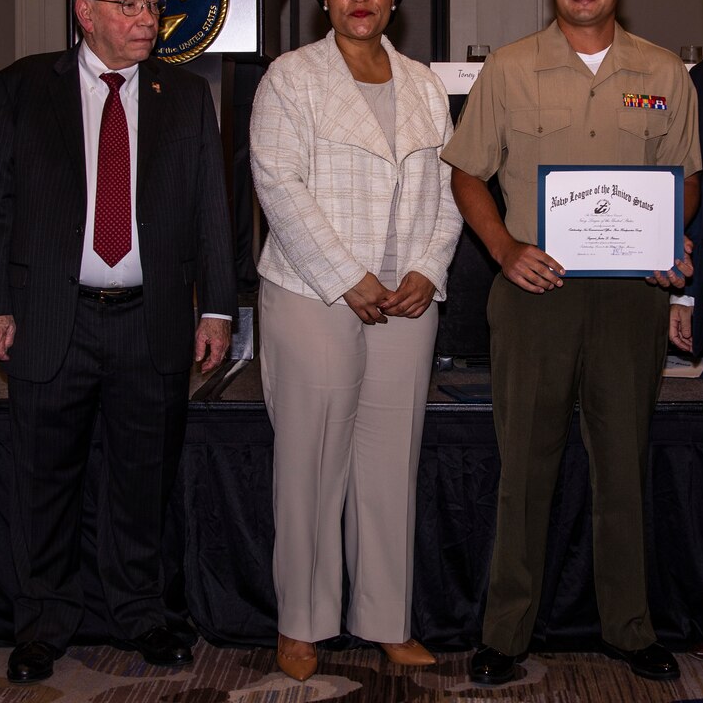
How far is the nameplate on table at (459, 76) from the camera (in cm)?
341.0
